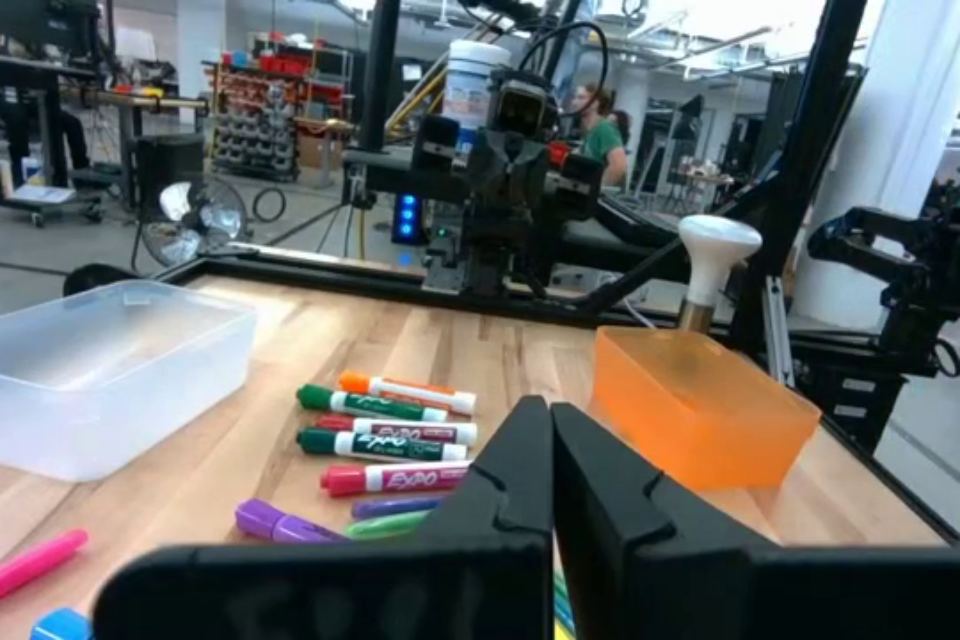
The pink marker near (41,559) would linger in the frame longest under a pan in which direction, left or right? left
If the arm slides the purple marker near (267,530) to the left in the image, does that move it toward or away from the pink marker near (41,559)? toward
